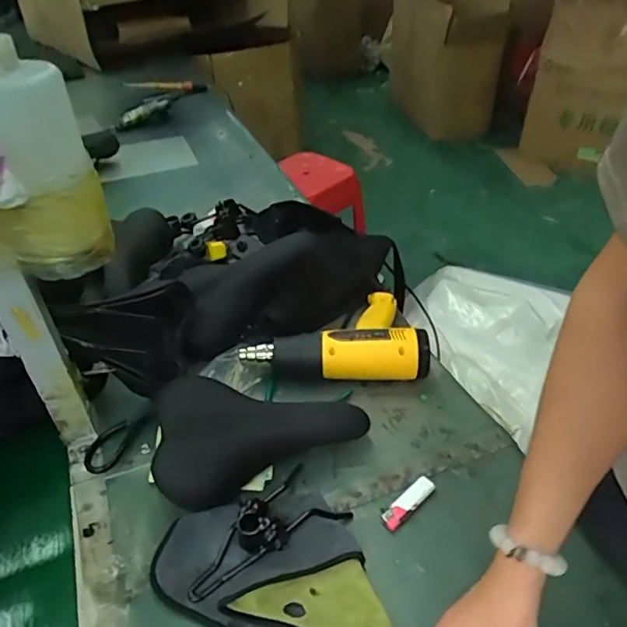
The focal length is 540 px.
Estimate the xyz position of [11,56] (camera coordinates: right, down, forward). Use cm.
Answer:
(-24.7, -21.0, 43.9)

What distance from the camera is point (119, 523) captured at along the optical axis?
2.041 feet

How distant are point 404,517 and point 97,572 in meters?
0.34

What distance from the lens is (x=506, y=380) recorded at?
116.2 centimetres

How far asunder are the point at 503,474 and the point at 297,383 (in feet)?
0.98

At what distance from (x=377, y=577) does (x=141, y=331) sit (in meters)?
0.41

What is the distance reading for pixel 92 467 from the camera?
663mm

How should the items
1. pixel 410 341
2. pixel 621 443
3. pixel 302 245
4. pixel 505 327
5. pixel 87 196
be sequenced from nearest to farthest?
pixel 621 443 < pixel 87 196 < pixel 410 341 < pixel 302 245 < pixel 505 327

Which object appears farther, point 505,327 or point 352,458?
point 505,327

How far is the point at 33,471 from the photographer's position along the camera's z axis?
70.7 centimetres

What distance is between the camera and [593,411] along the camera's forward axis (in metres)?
0.42

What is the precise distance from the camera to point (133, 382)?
722mm

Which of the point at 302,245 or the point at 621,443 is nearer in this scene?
the point at 621,443

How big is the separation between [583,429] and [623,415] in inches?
1.20

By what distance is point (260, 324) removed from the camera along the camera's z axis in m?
0.85

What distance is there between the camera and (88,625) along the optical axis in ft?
1.78

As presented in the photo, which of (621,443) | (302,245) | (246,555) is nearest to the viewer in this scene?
(621,443)

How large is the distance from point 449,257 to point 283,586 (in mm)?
2092

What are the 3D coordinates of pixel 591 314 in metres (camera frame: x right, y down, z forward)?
(0.214, 0.001, 0.413)

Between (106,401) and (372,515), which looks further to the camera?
(106,401)

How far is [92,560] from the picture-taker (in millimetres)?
586

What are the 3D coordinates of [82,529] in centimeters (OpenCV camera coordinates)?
(-26.3, 24.6, 61.2)

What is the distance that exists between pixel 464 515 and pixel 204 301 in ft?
1.47
